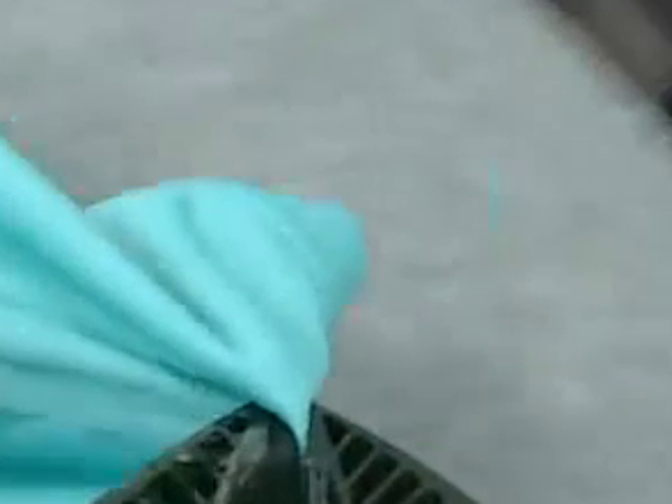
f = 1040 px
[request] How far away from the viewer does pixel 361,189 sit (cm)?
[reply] I'd say 36.0 centimetres.
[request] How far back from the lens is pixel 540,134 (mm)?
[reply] 389 millimetres from the camera.
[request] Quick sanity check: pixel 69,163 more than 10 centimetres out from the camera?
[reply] yes
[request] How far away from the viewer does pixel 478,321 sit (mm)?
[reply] It's roughly 360 millimetres from the lens.
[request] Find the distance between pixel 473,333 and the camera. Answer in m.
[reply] Its depth is about 0.359 metres.
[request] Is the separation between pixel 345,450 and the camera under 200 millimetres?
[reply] yes
